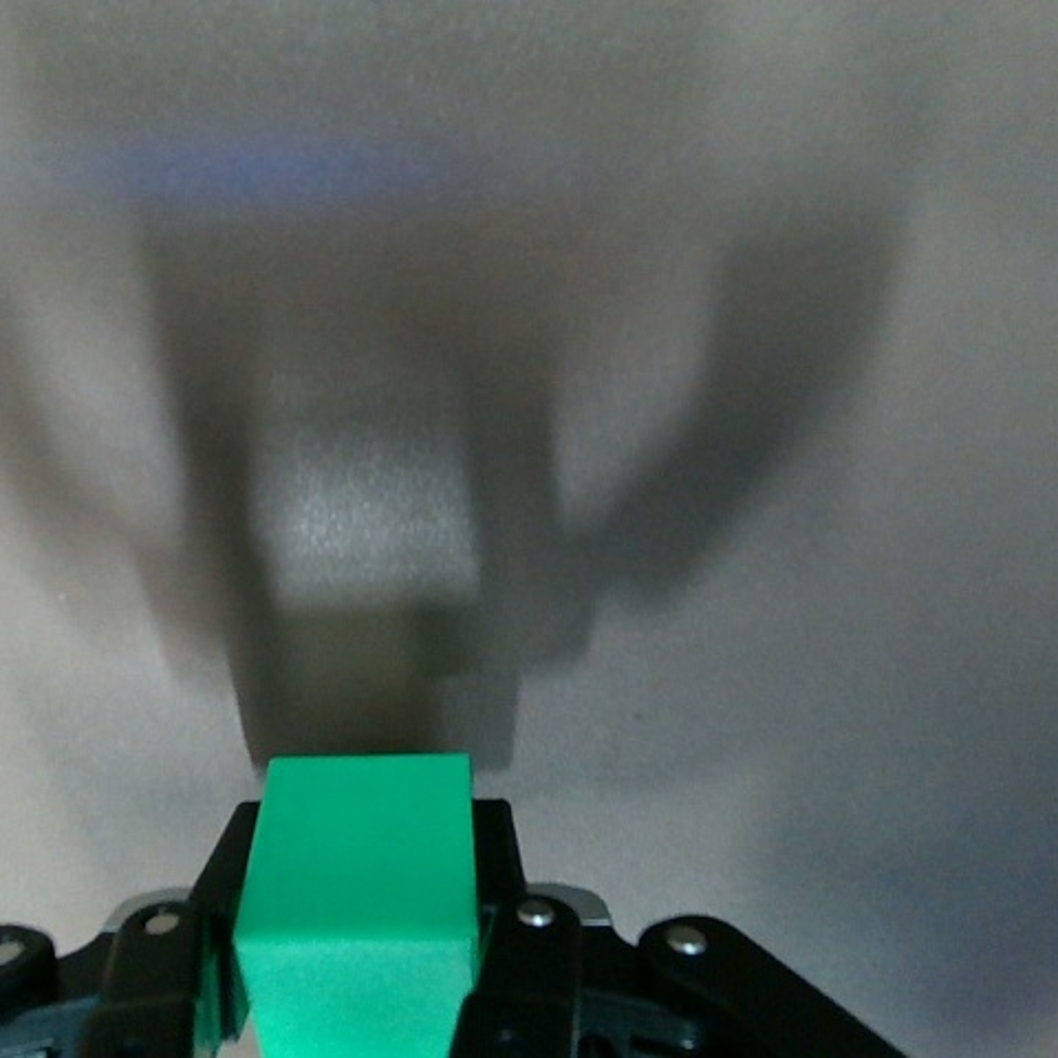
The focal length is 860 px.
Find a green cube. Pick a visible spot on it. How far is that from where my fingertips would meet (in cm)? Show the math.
Where the fingertips would meet: pixel (372, 843), depth ≈ 16.4 cm
Green cube: pixel (358, 915), depth ≈ 12.0 cm
Ahead = object depth - fingertip depth = 12.0 - 16.4 = -4.4 cm
Right of the fingertips ≈ 0.1 cm
Down from the fingertips ≈ -0.6 cm
Straight-line distance = √(ahead² + right² + down²) = √((-4.4)² + 0.1² + (-0.6)²) = 4.4 cm
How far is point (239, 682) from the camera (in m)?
0.157
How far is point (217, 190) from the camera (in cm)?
10.9
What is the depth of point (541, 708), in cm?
16.4
